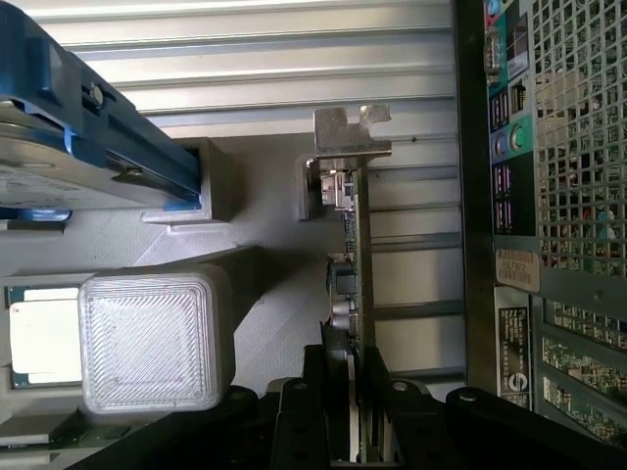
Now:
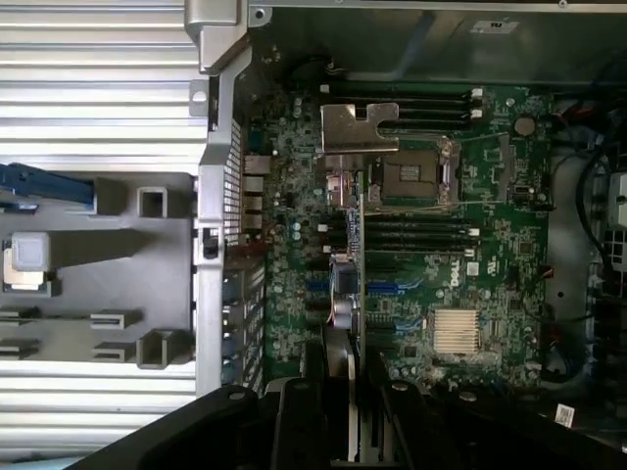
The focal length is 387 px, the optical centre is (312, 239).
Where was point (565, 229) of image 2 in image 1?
out of view
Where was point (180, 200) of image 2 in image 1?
hidden
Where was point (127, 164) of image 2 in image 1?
[241, 121]
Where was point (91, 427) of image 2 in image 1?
out of view
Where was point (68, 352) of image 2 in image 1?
out of view
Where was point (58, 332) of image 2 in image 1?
hidden
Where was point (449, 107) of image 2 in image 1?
out of view
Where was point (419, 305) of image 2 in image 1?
out of view
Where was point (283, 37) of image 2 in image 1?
out of view
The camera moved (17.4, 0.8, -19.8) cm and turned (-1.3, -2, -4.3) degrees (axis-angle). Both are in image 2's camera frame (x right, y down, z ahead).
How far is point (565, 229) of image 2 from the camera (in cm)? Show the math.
Same point in image 1: out of view, so can't triangulate
Depth by eye: about 39.0 cm
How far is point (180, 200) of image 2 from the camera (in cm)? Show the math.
Same point in image 1: hidden, so can't triangulate
Depth by eye: about 41.0 cm
